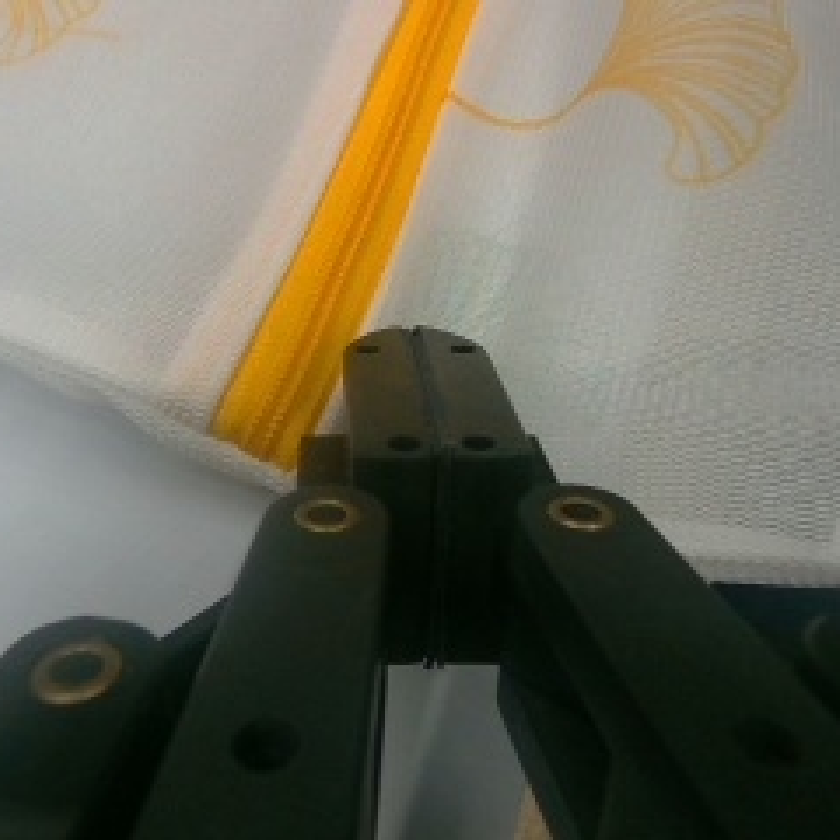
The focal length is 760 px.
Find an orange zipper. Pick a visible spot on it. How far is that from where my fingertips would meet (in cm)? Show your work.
Where the fingertips would meet: at (394, 387), depth ≈ 10.8 cm
Orange zipper: at (348, 225), depth ≈ 12.2 cm
Forward = object depth − fingertip depth = 12.2 − 10.8 = 1.4 cm
Right of the fingertips ≈ -0.7 cm
Down from the fingertips ≈ -2.7 cm
Total distance = √(forward² + right² + down²) = √(1.4² + (-0.7)² + (-2.7)²) = 3.1 cm
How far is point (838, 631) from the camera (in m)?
0.061
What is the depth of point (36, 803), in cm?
4.7
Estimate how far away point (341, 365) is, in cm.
10.6
